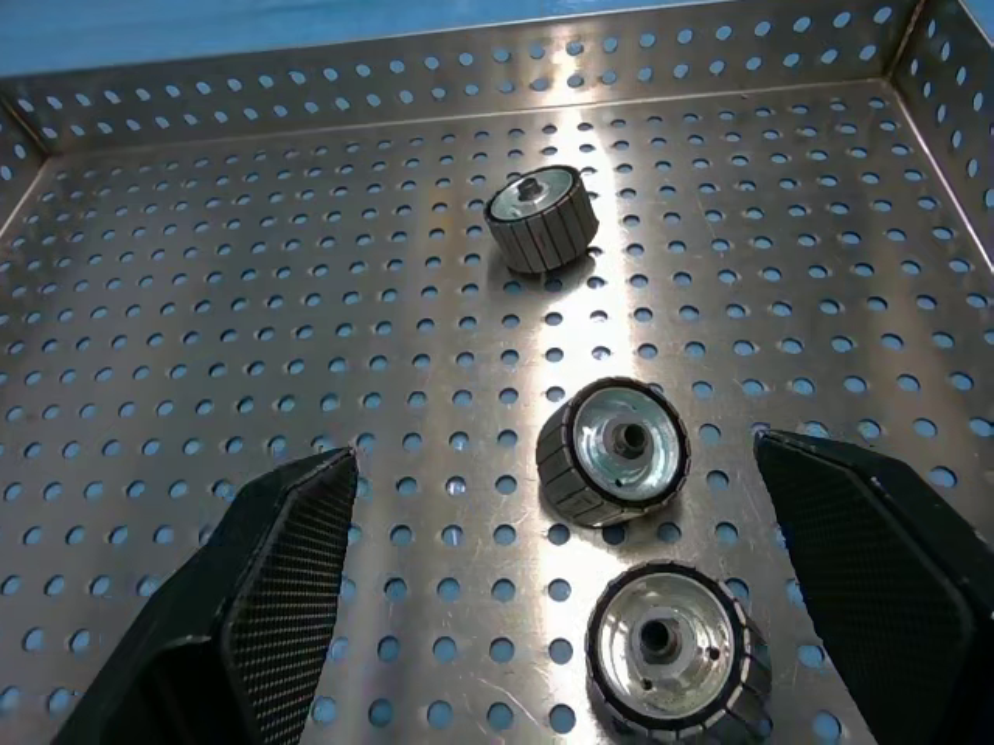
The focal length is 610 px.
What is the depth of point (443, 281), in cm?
22.8
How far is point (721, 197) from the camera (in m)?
0.234
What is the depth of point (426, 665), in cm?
15.8
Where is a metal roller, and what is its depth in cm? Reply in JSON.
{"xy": [539, 218], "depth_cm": 20.5}
